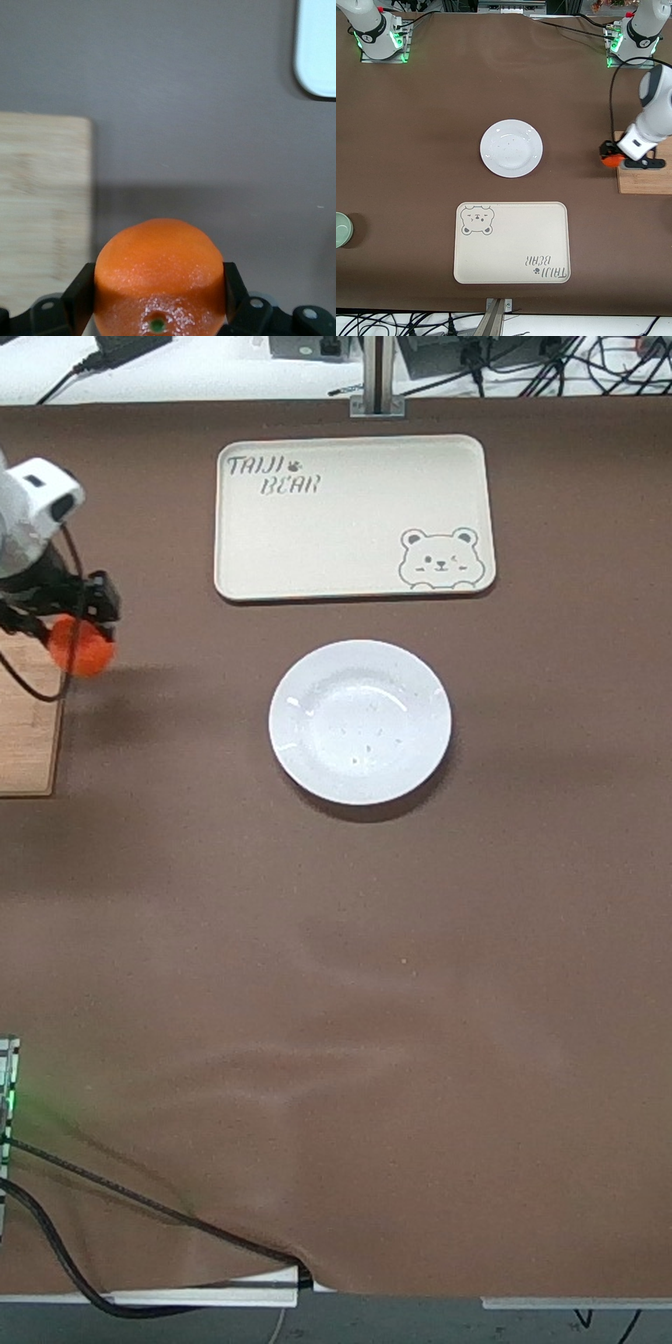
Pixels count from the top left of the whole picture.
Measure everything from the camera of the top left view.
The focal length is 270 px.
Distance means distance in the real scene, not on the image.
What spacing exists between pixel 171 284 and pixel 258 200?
17.9cm

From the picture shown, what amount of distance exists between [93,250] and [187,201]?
10.4 cm

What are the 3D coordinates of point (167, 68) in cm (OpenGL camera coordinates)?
(-0.1, 9.4, -25.8)

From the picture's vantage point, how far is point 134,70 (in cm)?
25.5

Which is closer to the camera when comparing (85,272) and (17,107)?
(85,272)

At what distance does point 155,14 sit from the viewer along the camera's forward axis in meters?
0.252

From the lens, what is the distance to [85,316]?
0.433 feet

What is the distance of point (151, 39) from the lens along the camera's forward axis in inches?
9.99

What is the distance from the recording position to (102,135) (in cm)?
25.8

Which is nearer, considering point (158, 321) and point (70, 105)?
point (158, 321)

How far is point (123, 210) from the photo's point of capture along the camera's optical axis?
0.874ft

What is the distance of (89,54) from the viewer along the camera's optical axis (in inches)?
9.86

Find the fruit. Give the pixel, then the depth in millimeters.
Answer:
(159, 287), 125 millimeters

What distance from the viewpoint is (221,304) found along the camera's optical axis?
5.31 inches

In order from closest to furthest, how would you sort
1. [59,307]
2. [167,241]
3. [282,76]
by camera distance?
[59,307]
[167,241]
[282,76]

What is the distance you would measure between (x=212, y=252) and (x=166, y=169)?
0.128 metres

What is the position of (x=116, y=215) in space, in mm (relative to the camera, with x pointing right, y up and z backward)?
(-51, -46, -266)

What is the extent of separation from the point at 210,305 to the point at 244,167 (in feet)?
0.552
